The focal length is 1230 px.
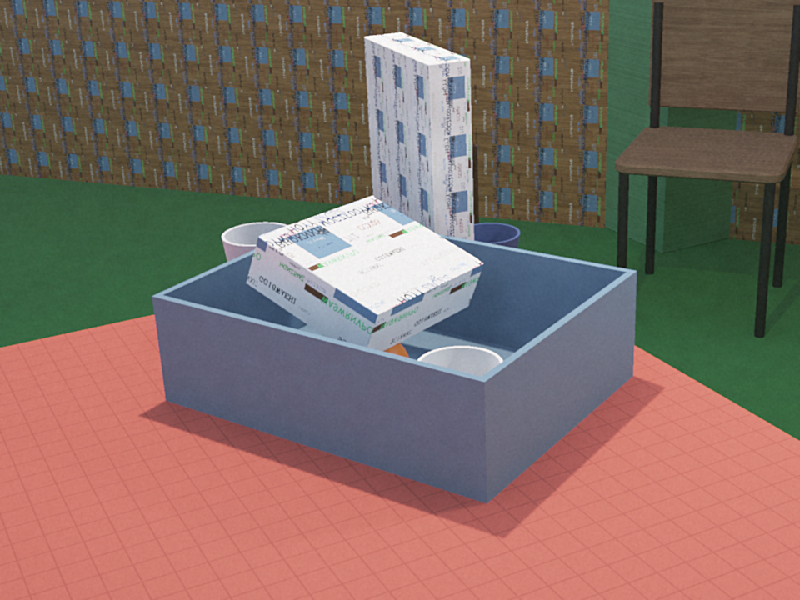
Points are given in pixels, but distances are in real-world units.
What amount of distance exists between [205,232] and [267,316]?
2.987 meters

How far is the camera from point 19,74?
492.6cm

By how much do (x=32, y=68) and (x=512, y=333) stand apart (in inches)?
156.42

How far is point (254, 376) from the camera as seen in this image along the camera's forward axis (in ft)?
3.969

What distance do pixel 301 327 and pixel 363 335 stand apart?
29.1cm

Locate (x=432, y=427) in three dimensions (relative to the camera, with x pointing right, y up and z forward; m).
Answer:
(0.029, -0.113, 1.094)

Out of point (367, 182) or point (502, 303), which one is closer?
point (502, 303)

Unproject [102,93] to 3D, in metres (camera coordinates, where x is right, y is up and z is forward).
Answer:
(-1.167, 0.808, 4.802)

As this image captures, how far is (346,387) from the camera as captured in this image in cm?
114.0

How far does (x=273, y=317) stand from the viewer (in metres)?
1.417

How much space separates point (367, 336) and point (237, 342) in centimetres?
13.1

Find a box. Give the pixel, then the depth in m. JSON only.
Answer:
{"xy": [364, 274], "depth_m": 1.224}

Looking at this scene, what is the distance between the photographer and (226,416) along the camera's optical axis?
1256 mm

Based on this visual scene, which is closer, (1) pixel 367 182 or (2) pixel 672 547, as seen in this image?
(2) pixel 672 547

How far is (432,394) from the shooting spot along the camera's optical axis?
1.081 meters

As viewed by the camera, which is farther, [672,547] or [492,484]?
[492,484]

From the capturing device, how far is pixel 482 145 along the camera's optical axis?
4.254 m

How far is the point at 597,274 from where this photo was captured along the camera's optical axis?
1285 millimetres
